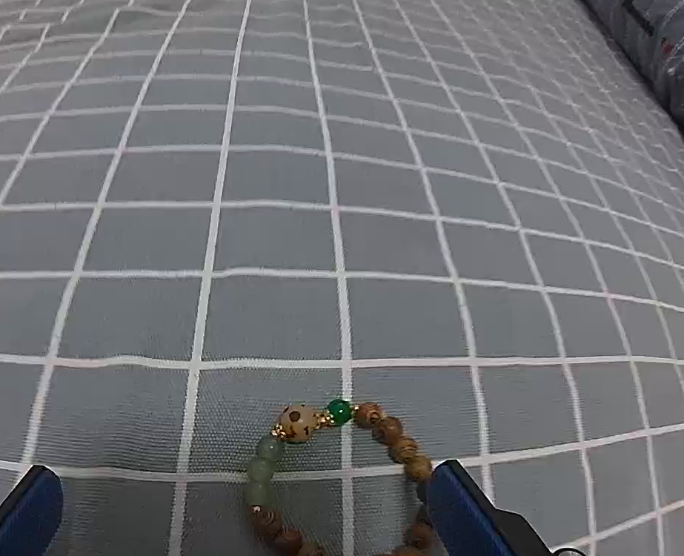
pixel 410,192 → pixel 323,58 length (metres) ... 0.136
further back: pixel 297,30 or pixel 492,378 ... pixel 297,30
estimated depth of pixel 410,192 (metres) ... 0.217
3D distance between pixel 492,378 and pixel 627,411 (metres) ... 0.079
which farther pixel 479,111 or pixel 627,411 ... pixel 479,111
